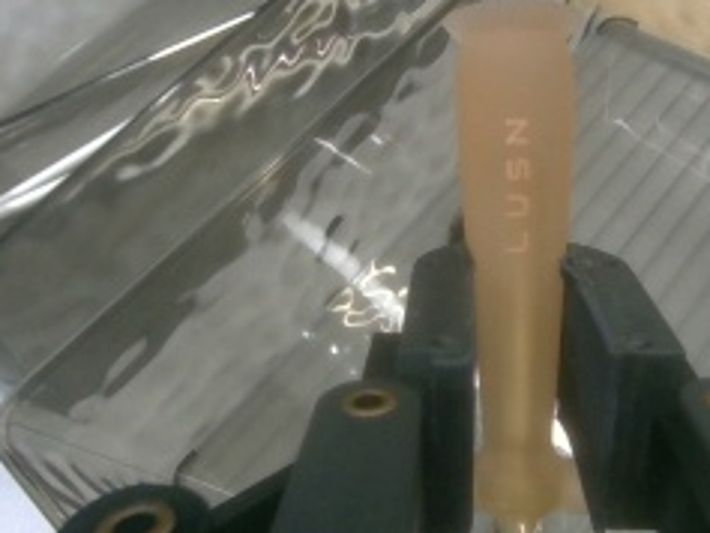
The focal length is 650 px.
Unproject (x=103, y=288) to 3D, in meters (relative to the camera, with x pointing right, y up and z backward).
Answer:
(-0.076, -0.007, -0.214)

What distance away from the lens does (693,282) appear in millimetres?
206

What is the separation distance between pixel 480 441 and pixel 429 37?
0.14m

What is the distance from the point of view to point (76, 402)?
0.17 metres

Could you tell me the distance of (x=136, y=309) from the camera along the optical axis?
0.551ft

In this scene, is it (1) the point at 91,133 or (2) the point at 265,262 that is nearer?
(2) the point at 265,262

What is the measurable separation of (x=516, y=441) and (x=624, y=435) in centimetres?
1.9

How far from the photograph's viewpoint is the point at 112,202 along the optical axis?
198mm

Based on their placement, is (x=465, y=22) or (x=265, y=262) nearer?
(x=465, y=22)

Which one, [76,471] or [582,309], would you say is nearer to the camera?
[582,309]

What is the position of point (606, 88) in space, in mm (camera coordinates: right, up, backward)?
(102, 73, -252)

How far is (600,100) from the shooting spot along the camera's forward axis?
249 millimetres

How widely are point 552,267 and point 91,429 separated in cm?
13.7

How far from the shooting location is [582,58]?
0.857ft

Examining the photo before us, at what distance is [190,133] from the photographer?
0.675 feet

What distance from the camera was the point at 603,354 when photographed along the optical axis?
0.07 m
